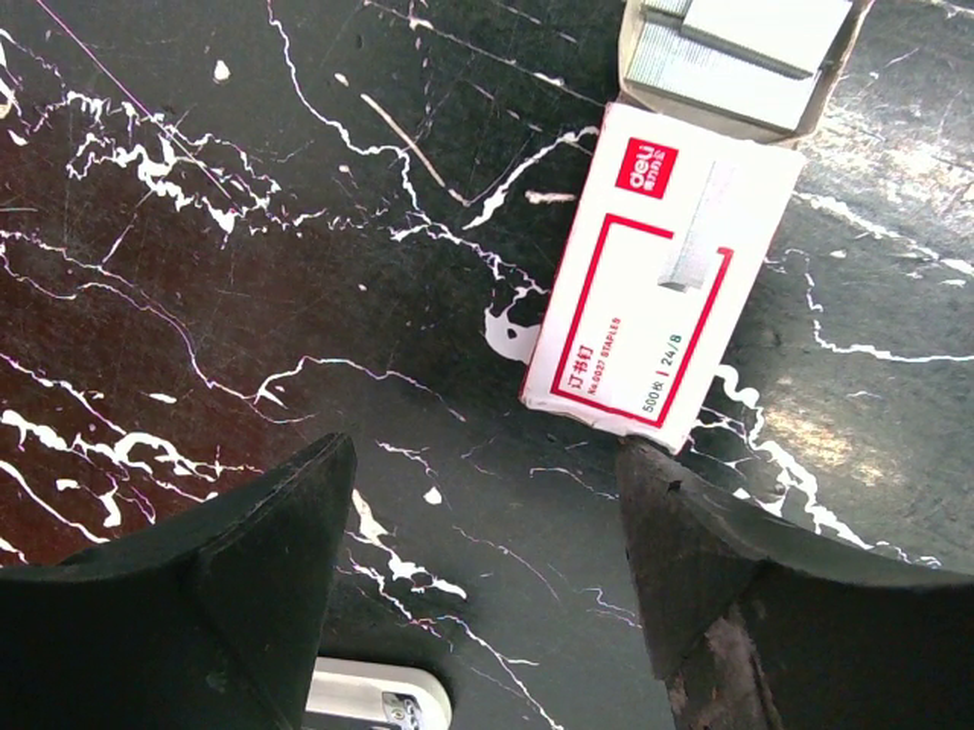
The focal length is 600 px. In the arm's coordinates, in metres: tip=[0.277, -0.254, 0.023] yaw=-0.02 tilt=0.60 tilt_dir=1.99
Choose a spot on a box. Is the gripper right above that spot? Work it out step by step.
Box: at (681, 206)
Spot straight below the gripper: (495, 427)
Error right in the image ≈ 0.042 m
Error up in the image ≈ 0.060 m
Image right, in the arm's axes = (cos(yaw), sin(yaw)) = (cos(-0.02), sin(-0.02)) = (1.000, -0.020)
Image up, in the arm's axes = (-sin(yaw), cos(yaw)) = (0.020, 1.000)
Move = error right × image right + error up × image up = 0.042 × (1.000, -0.020) + 0.060 × (0.020, 1.000) = (0.043, 0.059) m
New position = tip + move = (0.277, -0.254) + (0.043, 0.059) = (0.320, -0.195) m
Length of the move = √(0.043² + 0.059²) = 0.073 m
Lined up (within 0.02 m)? 0.073 ≥ 0.02, so no
